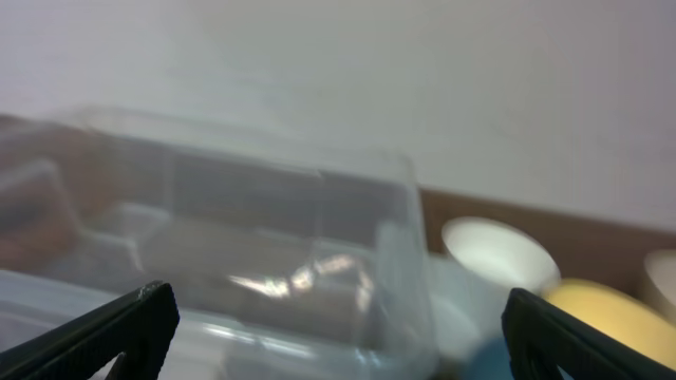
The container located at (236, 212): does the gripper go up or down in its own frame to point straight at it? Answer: down
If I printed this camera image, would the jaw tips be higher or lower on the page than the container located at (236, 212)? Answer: lower
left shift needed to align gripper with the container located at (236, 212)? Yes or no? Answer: yes
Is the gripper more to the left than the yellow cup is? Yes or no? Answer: yes
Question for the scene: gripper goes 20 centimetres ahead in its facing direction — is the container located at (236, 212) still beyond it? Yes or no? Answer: yes
